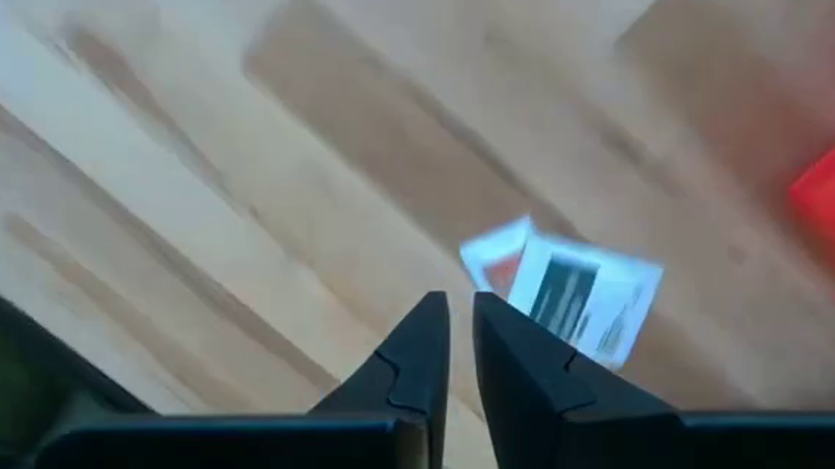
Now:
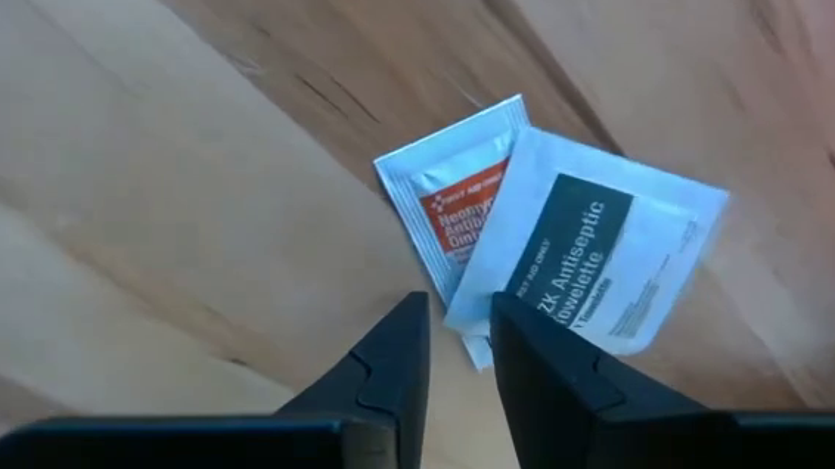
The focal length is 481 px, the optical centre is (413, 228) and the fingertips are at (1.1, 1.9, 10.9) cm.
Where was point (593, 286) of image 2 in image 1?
[579, 319]
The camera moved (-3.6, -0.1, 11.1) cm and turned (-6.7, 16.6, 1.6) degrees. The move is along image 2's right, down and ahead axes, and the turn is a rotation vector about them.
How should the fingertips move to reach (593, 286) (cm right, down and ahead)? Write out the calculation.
Match in image 1: (579, 319)
Lens distortion: small
Without the rotation = (579, 319) rotated by (6.7, -16.6, -1.6) degrees = (434, 256)
Disparity in x = 434 − 593 = -159 px
Pixels from centre = 434 − 413 = 21 px
Depth = (focal length × move right − pixels from centre × move ahead) / disparity = (481 × (-3.6) − 21 × 11.1) / (-159) = (-1731.6 − 233.1) / (-159) = -1964.7 / (-159) = 12.4 cm
Right of the camera = (x − centre x) × depth / focal length = (593 − 413) × 12.4 / 481 = 4.6 cm
Down from the camera = (y − centre y) × depth / focal length = (286 − 228) × 12.4 / 481 = 1.5 cm
From the fingertips = (right, down, depth) − fingertips = (4.6, 1.5, 12.4) − (1.1, 1.9, 10.9) = (3.5, -0.4, 1.5) cm
Between the fingers? maybe
